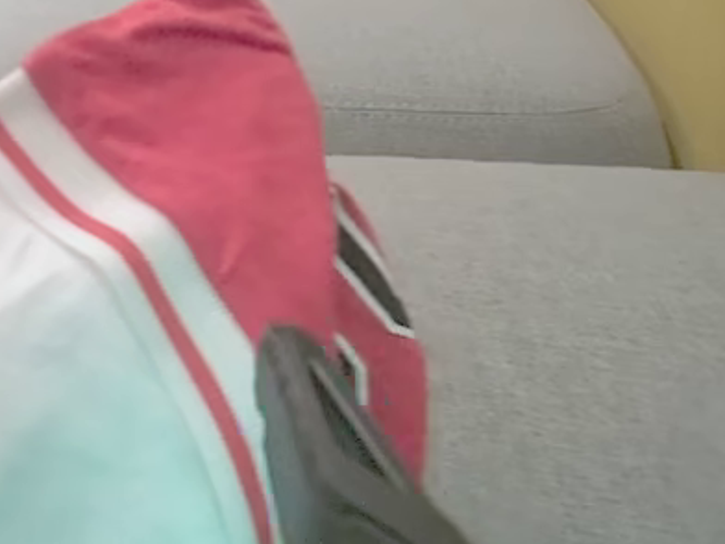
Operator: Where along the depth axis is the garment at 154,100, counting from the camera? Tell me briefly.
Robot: 6.6 inches or so.
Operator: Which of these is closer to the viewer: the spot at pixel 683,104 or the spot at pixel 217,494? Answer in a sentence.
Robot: Pretty sure it's the spot at pixel 217,494.
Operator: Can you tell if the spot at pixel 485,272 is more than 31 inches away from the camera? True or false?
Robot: false
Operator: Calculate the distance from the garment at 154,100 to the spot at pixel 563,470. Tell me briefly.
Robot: Close to 5.4 inches.
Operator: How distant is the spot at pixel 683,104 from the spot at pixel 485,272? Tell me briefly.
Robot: Roughly 15.7 inches in a straight line.
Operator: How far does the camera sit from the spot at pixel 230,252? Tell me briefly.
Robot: 6.2 inches.
